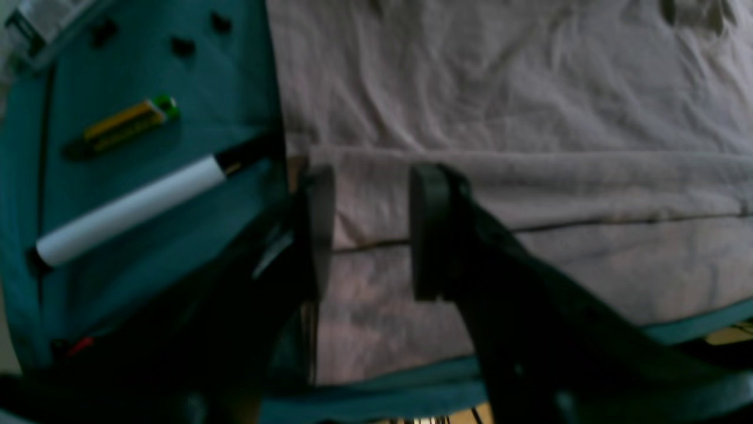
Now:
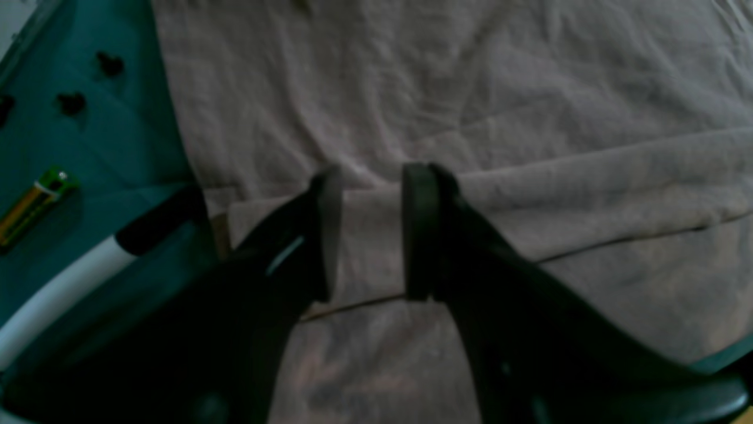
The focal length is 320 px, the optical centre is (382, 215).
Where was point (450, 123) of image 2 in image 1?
[477, 115]
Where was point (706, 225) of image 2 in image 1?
[655, 219]
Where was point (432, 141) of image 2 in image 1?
[463, 126]
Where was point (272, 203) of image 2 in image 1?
[337, 152]
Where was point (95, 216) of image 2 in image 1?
[188, 140]
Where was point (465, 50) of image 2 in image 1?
[493, 64]
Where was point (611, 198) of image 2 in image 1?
[589, 188]
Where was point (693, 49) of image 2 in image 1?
[650, 92]
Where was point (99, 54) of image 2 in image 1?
[212, 12]
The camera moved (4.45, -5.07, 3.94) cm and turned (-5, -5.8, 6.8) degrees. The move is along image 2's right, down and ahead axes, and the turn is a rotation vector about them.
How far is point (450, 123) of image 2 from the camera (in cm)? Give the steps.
In image 1: (477, 115)
Lens distortion: small
Without the rotation = (477, 115) rotated by (5, 5.8, -6.8) degrees = (502, 66)
Parallax in y = 66 - 123 = -57 px
Pixels from centre = 66 - 215 = -149 px
Depth = (focal length · move down - pixels from centre · move ahead) / parallax = (320 · (-5.07) - (-149) · 3.94) / (-57) = (-1622.4 - (-587.06)) / (-57) = -1035.34 / (-57) = 18.2 cm
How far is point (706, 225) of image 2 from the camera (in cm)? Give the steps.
In image 1: (655, 219)
Lens distortion: small
Without the rotation = (655, 219) rotated by (5, 5.8, -6.8) degrees = (715, 152)
Parallax in y = 152 - 225 = -73 px
Pixels from centre = 152 - 215 = -63 px
Depth = (focal length · move down - pixels from centre · move ahead) / parallax = (320 · (-5.07) - (-63) · 3.94) / (-73) = (-1622.4 - (-248.22)) / (-73) = -1374.18 / (-73) = 18.8 cm
